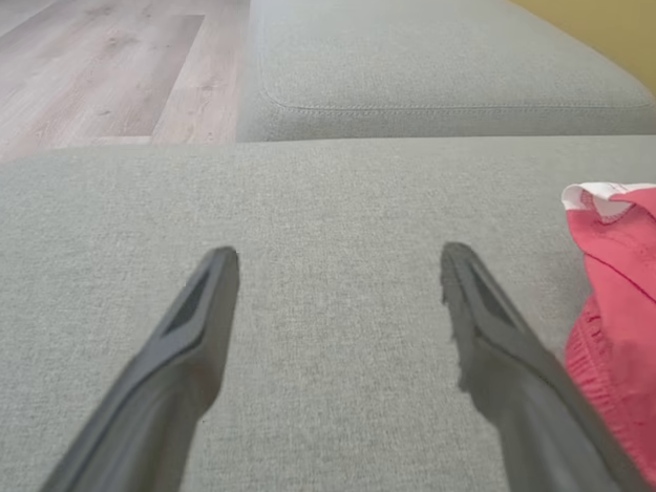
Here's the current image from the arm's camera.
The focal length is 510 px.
[request] camera to pixel (357, 47) longer than camera to pixel (118, 323)?
[reply] Yes
[request] camera to pixel (60, 295) longer than camera to pixel (261, 439)?
[reply] Yes
[request] camera to pixel (651, 211) longer than camera to pixel (71, 196)?
[reply] No
